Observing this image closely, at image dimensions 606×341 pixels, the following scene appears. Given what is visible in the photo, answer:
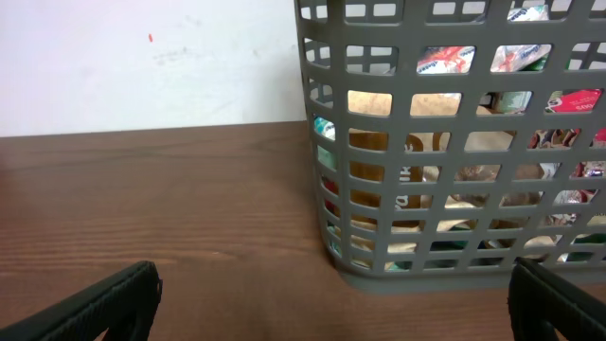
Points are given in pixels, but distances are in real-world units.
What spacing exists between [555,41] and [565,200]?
125 millimetres

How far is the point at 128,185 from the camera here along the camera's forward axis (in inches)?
17.49

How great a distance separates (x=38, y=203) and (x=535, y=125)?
0.552m

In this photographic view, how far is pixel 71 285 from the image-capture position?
11.75 inches

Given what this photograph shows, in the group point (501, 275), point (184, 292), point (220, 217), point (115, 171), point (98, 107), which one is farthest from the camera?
point (98, 107)

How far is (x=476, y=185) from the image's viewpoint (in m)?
0.194

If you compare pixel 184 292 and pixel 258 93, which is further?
pixel 258 93

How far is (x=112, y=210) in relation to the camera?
39.6 centimetres

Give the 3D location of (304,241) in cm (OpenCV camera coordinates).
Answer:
(-0.1, 7.8, 34.4)

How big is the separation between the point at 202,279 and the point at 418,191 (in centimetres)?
22.4

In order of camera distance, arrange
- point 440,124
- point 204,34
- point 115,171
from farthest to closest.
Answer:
point 204,34 > point 115,171 > point 440,124

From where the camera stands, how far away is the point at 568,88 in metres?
0.155

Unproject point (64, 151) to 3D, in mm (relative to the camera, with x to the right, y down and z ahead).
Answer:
(-428, -35, 542)

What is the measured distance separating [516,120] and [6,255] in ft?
1.602

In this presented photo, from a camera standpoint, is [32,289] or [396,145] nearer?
[396,145]

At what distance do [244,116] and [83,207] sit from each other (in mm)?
317

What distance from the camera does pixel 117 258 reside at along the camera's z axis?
32.7 centimetres

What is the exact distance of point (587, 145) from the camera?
177mm

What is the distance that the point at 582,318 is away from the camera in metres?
0.064

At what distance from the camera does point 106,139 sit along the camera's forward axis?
0.576m

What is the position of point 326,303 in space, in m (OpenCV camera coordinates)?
(0.019, 0.120, 0.277)

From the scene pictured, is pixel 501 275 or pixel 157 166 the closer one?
pixel 501 275

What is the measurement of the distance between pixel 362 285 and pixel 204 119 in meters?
0.467
